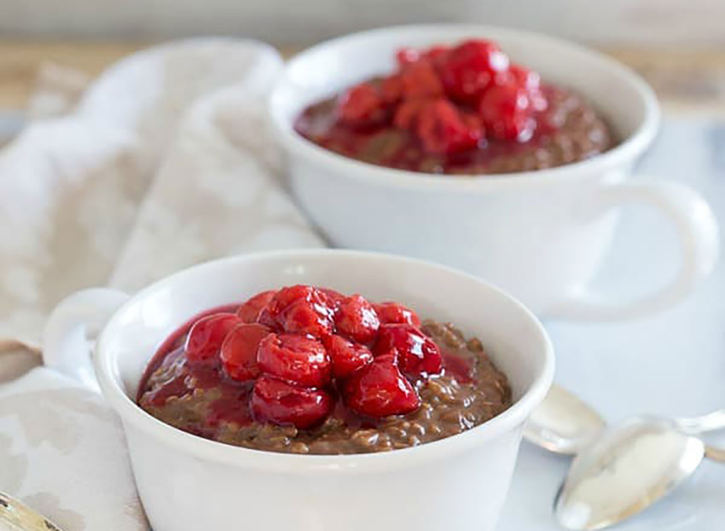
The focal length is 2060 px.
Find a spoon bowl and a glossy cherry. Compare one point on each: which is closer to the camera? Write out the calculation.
Spoon bowl: pixel (626, 472), depth ≈ 55.9 cm
Glossy cherry: pixel (289, 403), depth ≈ 49.0 cm
Depths: 49.0 < 55.9
Answer: glossy cherry
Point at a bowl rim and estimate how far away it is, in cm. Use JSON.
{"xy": [296, 459], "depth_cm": 47.3}
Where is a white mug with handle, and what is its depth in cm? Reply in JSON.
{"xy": [494, 209], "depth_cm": 61.7}
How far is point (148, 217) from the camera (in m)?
0.677
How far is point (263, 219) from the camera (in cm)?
66.2
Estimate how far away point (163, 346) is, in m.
0.543
